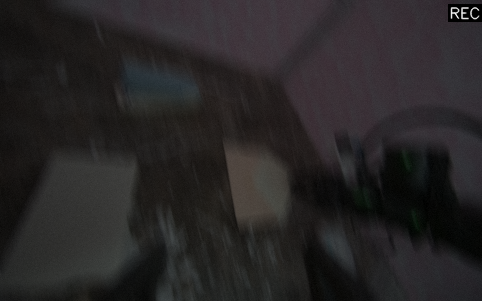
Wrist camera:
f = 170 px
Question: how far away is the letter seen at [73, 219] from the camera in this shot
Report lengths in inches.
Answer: 7.6 inches

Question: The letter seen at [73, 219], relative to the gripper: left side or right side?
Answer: left

